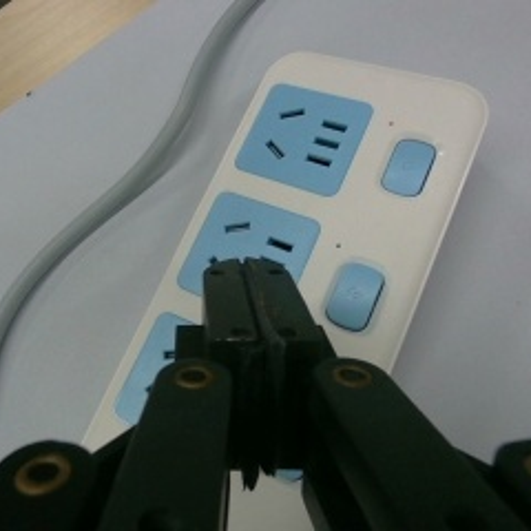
I'm about to grab the blue button. How wide is it?
About 12 millimetres
Before I go further, how long is the blue button?
About 18 millimetres
Say the depth of the blue button.
About 131 millimetres
